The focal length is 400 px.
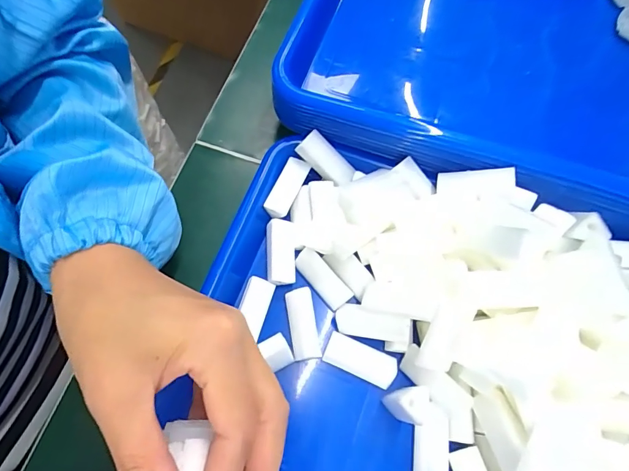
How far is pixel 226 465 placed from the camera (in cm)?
16.3

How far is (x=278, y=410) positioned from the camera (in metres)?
0.189

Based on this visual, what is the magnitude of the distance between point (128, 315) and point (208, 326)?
1.37 inches

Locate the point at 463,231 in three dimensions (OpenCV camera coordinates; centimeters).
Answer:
(8.6, -0.2, 24.1)

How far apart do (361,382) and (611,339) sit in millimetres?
137

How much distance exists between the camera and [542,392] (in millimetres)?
213

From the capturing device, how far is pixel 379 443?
257mm

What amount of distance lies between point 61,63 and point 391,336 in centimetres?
26.4

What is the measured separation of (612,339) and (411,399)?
0.344ft

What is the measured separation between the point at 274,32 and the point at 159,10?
1.117m

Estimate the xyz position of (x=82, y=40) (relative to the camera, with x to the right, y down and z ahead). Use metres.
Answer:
(-0.152, -0.128, 0.255)

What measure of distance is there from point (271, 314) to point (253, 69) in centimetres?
22.8

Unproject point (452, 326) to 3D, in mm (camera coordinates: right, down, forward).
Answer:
(76, 51, 231)

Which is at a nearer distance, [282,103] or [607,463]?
[607,463]

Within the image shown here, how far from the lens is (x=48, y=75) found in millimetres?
236

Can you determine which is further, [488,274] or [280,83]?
[280,83]

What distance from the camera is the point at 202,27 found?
1.276 metres

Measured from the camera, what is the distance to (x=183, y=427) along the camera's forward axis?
0.184 metres

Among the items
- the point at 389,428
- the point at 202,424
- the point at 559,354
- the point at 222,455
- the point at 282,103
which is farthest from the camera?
the point at 282,103

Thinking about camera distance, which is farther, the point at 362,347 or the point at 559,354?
the point at 362,347

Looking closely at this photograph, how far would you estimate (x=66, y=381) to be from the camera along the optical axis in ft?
0.959

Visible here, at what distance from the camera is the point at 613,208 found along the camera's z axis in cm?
26.8

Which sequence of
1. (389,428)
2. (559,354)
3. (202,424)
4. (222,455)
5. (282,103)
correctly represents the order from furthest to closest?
(282,103) → (389,428) → (559,354) → (202,424) → (222,455)
